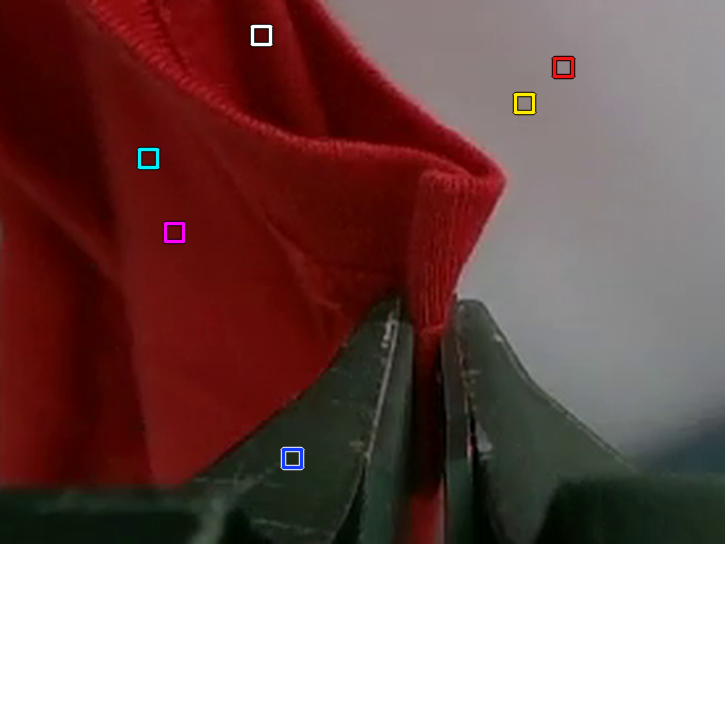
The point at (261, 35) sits 15 centimeters from the camera.
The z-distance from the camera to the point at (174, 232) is 17 centimeters.
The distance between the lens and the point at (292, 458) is 9 centimeters.
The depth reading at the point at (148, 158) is 17 centimeters.
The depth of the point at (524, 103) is 53 centimeters.
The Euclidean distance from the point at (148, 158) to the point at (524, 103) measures 39 centimeters.
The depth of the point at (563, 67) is 51 centimeters.
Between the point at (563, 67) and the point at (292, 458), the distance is 45 centimeters.
